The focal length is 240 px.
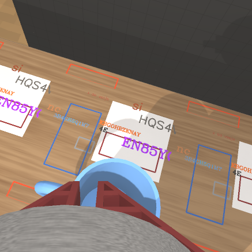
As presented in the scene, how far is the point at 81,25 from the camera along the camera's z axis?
647 mm

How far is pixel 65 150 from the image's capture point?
297mm

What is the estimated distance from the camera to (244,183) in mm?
309

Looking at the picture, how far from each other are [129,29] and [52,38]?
262 millimetres

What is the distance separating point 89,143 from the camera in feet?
1.00

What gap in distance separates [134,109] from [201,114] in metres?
0.09

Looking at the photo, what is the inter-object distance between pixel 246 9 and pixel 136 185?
0.45 m

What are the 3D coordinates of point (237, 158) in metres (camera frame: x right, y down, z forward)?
(0.142, 0.042, 0.321)

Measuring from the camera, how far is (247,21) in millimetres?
511

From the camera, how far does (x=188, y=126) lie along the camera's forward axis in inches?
13.02

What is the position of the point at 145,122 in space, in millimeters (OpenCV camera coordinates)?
(26, -5, 325)

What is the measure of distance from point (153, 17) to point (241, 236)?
0.47m

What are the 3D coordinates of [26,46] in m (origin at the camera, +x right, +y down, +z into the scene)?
(-0.145, -0.115, 0.349)

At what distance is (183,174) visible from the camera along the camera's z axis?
0.996ft

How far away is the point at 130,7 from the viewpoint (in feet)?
1.82

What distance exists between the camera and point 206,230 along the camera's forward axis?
0.923ft
